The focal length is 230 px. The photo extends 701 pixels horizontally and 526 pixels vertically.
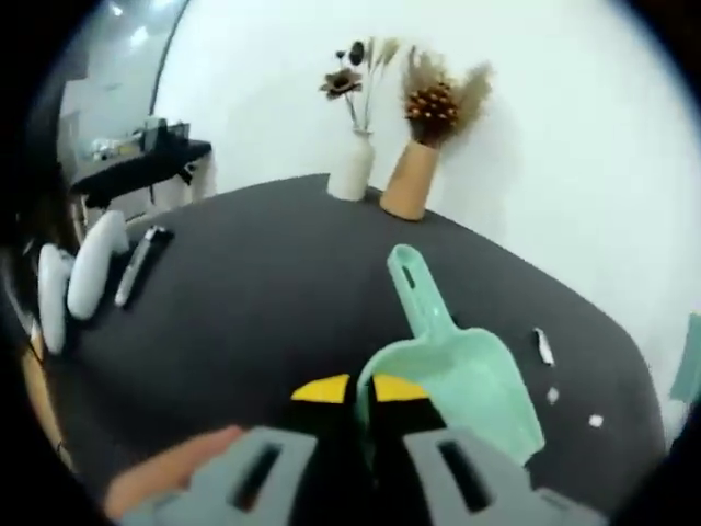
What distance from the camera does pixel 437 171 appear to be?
1.550 ft

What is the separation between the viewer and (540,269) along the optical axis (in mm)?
439

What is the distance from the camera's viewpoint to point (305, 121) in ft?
1.798

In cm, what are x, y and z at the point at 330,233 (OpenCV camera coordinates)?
(-3.9, -4.1, 28.9)

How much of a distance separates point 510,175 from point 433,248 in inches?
11.20

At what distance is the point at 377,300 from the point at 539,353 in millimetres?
203

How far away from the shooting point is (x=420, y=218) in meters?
0.417

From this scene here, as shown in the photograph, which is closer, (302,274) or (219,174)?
(302,274)

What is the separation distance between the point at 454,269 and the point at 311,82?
0.613m

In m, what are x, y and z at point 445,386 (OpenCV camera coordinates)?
(0.052, 0.074, 0.122)

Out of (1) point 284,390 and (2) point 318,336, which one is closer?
(1) point 284,390

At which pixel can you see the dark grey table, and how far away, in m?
(252, 296), 0.168 m

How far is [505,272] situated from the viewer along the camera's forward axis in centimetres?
34.6

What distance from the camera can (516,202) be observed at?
0.416 m

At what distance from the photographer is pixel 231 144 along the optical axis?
699 millimetres

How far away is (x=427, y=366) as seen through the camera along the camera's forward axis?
12.9 cm

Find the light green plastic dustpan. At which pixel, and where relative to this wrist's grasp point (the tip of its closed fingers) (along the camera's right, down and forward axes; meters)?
(455, 367), offset (0.063, 0.015, 0.005)

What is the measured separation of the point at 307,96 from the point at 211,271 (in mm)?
590

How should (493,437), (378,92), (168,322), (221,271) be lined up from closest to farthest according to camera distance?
(493,437), (168,322), (221,271), (378,92)
